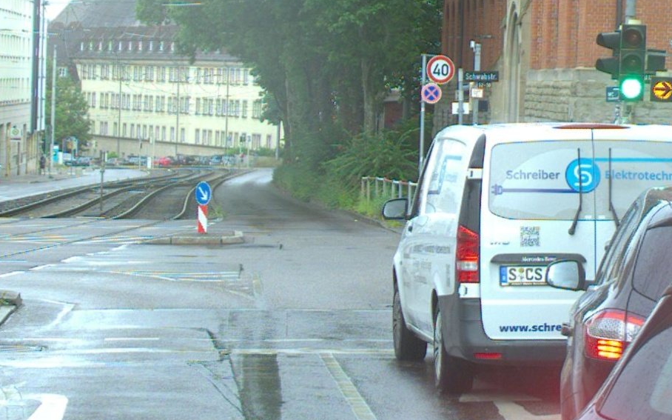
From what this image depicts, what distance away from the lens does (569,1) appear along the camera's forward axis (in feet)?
197

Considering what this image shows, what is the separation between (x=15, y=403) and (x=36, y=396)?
312mm

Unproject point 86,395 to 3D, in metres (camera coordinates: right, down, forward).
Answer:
(-1.68, 1.24, 17.17)

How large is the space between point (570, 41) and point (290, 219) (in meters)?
16.3

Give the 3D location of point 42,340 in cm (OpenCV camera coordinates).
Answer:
(-260, 115, 2255)

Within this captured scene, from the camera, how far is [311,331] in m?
23.7

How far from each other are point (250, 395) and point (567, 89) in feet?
140

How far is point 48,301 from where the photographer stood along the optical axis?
2784 centimetres

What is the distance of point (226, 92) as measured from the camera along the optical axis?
149ft

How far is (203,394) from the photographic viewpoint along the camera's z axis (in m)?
17.2

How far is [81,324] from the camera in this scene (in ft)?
80.7

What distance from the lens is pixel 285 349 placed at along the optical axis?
69.6 feet

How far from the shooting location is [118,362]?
66.2 feet

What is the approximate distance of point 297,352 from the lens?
69.8 feet

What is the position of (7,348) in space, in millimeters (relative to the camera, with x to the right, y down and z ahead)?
(-2798, 1171, 21683)

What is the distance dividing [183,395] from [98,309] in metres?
9.95
